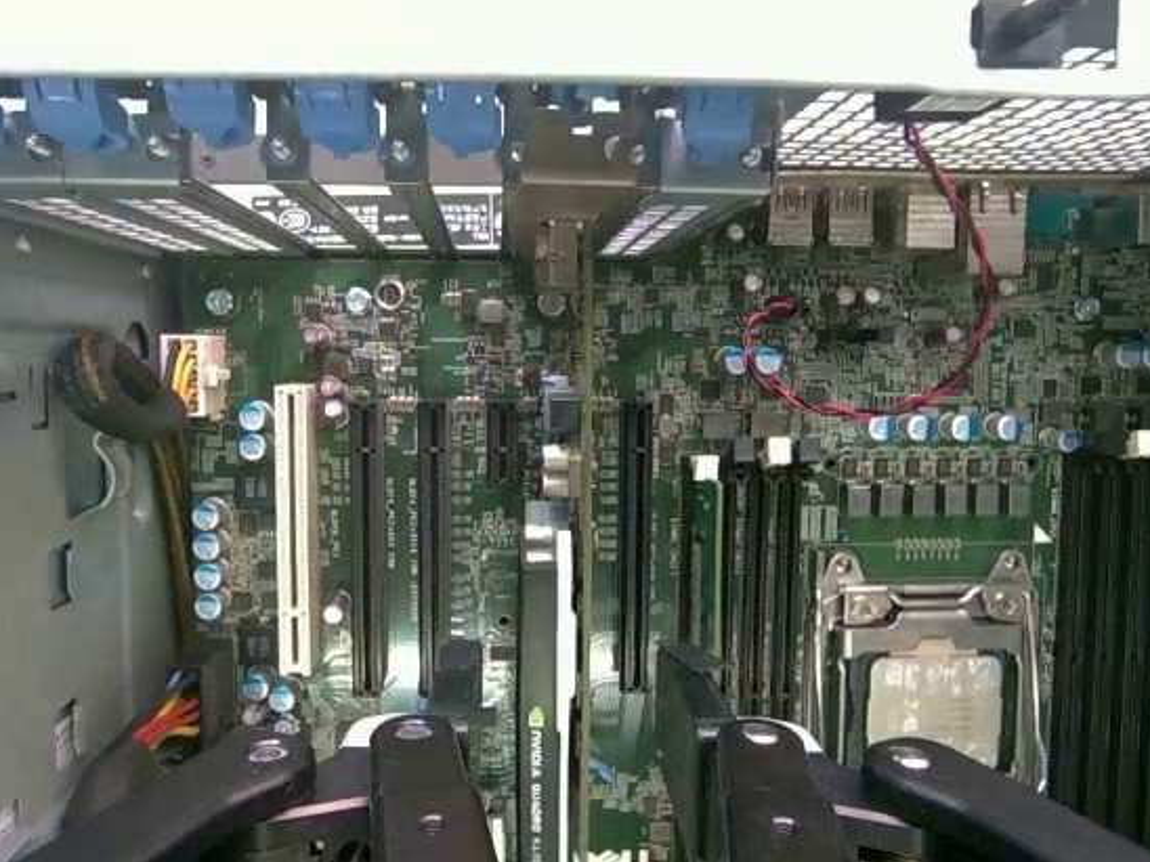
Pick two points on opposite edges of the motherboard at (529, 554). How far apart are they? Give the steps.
Physical size ~ 27.5 cm
Edge pixels: (196, 575), (1082, 521)
Size in pixels = sqrt((1082 - 196)**2 + (575 - 521)**2) = 888 px
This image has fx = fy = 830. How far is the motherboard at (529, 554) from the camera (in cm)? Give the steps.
Depth = focal length * physical size / size in pixels = 830 * 27.5 / 888 = 25.7 cm
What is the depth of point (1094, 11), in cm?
10.5
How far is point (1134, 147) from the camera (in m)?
0.19
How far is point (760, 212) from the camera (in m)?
0.24
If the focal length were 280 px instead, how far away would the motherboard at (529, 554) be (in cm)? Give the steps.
Depth = focal length * physical size / size in pixels = 280 * 27.5 / 888 = 8.7 cm
